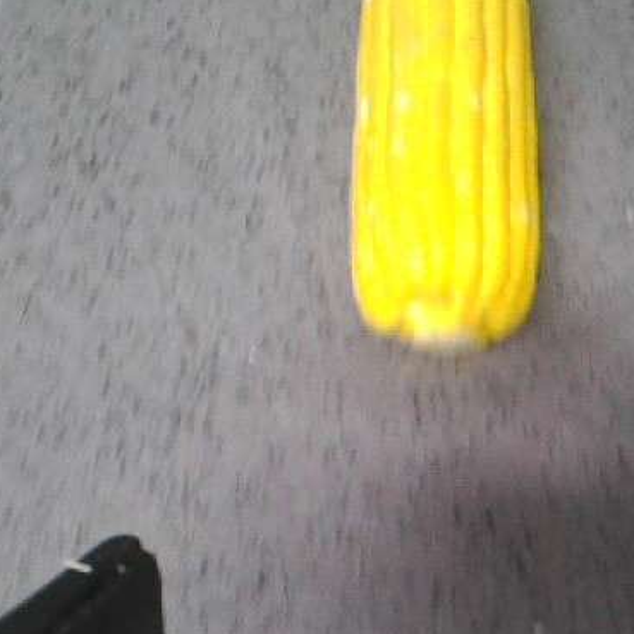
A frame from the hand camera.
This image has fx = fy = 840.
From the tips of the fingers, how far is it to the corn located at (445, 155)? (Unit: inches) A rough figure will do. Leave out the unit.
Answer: 5
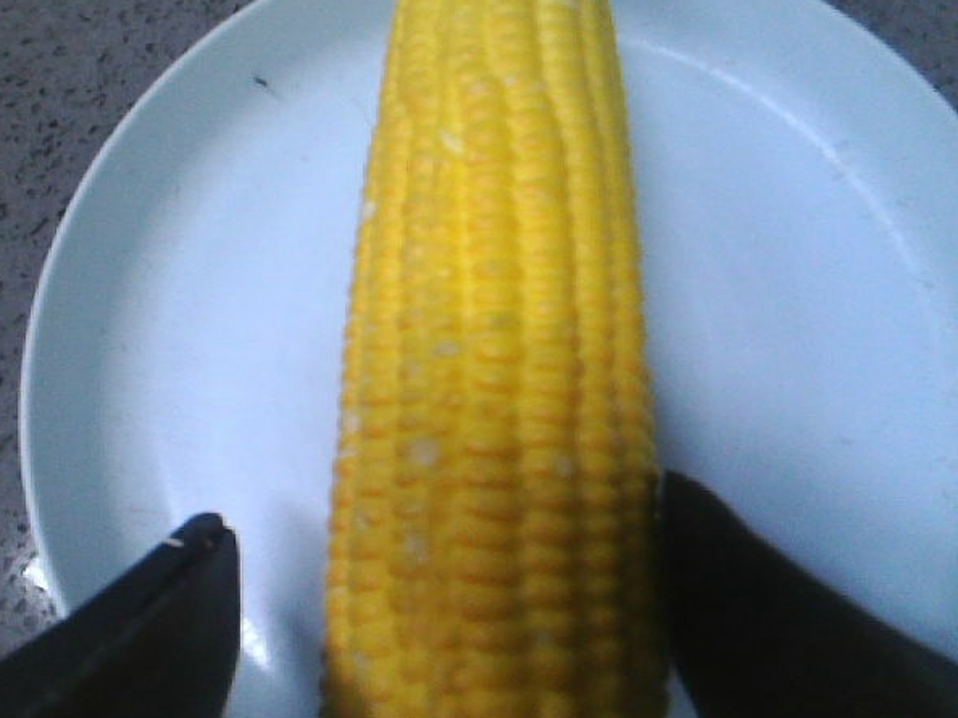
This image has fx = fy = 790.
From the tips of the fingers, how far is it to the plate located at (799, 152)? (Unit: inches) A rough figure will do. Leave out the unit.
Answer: 5
